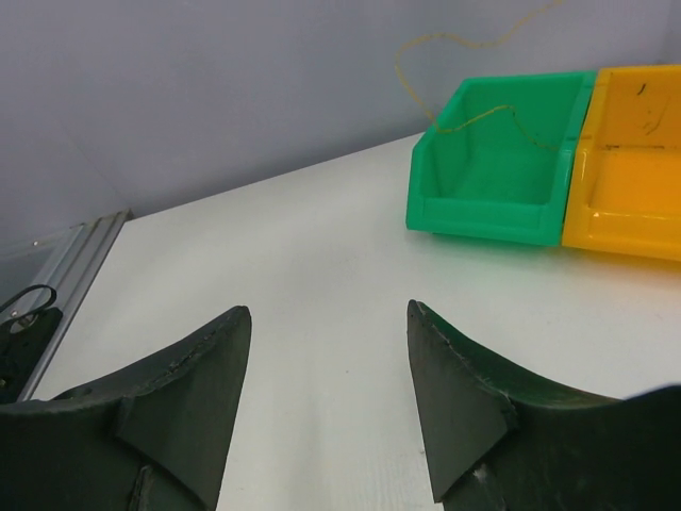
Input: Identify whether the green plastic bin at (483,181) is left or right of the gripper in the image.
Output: right
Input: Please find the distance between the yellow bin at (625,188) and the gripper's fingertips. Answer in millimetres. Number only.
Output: 333
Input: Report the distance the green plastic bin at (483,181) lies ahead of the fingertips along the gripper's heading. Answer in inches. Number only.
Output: 9.8
